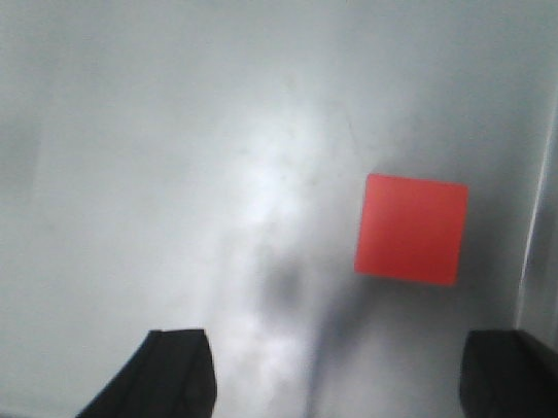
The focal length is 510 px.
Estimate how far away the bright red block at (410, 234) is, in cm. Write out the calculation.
Actual size ~ 3.7 cm
Edge pixels: (404, 279), (419, 179)
Size in the image = sqrt((419 - 404)**2 + (279 - 179)**2) = 101 px
Distance from the camera = focal length * actual size / size in the image = 510 * 3.7 / 101 = 18.7 cm
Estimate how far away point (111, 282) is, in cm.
23.2
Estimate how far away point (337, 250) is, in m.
0.225
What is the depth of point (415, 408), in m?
0.225
